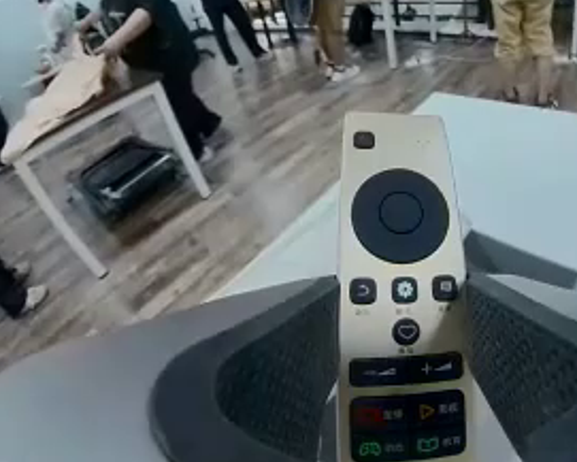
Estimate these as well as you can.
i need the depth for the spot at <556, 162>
Maybe 34 cm.
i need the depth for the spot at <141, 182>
Maybe 204 cm.
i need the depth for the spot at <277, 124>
Maybe 241 cm.
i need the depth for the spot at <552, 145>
Maybe 36 cm.
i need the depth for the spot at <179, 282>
Maybe 159 cm.
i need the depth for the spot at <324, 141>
Maybe 205 cm.
